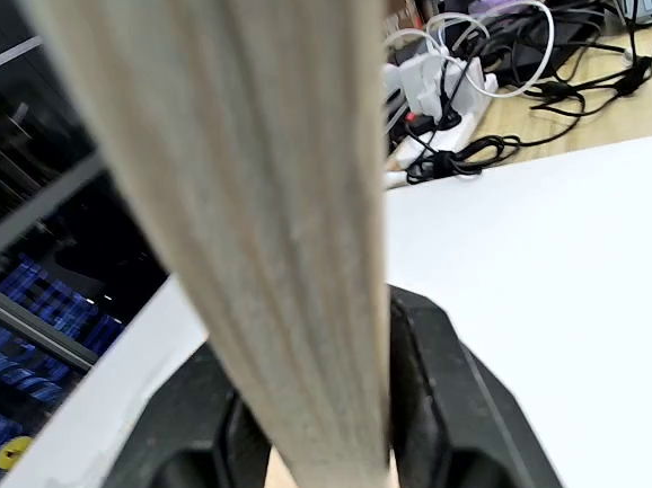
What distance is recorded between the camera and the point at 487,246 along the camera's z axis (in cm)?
33.3

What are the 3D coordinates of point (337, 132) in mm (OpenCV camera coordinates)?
(1, -13, 41)

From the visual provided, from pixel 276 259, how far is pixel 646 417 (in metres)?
0.25

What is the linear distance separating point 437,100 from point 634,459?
1.611 feet

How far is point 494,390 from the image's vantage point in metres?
0.06

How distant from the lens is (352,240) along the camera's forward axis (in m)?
0.05

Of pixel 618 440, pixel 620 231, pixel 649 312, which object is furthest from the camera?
pixel 620 231

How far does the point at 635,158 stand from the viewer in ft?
1.07

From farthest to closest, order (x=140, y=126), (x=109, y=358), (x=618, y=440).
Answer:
1. (x=109, y=358)
2. (x=618, y=440)
3. (x=140, y=126)

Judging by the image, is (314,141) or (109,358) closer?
(314,141)

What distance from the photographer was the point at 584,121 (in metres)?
0.42

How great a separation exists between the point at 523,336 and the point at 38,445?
635mm

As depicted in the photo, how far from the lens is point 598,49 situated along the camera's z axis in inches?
20.90

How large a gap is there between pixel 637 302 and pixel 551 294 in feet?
0.17

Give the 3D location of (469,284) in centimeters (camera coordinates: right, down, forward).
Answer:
(13.2, 3.7, 30.9)

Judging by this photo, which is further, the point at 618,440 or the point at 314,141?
the point at 618,440

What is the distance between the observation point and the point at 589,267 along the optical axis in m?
0.27

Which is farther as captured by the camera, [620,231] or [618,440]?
[620,231]

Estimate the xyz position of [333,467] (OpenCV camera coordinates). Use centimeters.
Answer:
(0.1, 4.6, 6.7)

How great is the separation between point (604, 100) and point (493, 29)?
241 millimetres

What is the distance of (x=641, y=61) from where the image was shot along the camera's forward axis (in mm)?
406

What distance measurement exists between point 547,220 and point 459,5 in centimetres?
71.7

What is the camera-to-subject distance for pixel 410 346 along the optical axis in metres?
0.06
